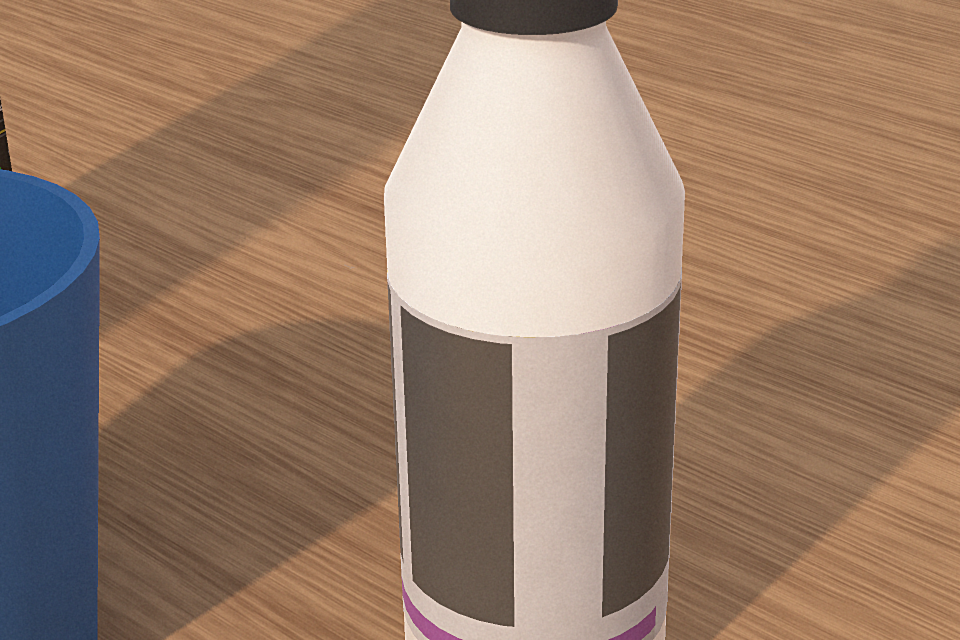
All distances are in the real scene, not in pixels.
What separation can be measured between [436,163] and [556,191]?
0.023m

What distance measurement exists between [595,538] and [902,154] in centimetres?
32.1

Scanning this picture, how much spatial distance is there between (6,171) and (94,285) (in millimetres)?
48

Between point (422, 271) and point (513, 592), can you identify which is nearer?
point (422, 271)

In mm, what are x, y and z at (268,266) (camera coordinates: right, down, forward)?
(-66, -17, 548)

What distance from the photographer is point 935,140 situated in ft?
2.051

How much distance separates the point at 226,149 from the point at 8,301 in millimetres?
256

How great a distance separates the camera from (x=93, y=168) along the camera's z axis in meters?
0.616

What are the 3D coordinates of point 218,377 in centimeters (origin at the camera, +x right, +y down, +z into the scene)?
(-7.3, 1.6, 49.0)

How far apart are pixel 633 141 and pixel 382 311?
21.9cm

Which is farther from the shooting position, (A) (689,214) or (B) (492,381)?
(A) (689,214)

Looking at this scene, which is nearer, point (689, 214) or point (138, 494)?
point (138, 494)

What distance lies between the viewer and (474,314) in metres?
0.314

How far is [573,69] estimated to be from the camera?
0.305 m

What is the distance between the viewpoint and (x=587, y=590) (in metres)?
0.343

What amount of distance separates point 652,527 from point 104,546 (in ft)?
0.477

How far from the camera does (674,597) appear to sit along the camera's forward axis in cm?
40.1

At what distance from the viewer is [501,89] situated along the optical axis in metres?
0.305

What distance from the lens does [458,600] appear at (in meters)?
0.348

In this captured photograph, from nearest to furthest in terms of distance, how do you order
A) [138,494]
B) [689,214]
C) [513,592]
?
[513,592]
[138,494]
[689,214]

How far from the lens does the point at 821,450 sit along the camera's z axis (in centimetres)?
45.3

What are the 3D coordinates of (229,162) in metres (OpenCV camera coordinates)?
(-0.089, -0.056, 0.619)

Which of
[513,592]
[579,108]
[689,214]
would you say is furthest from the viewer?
[689,214]
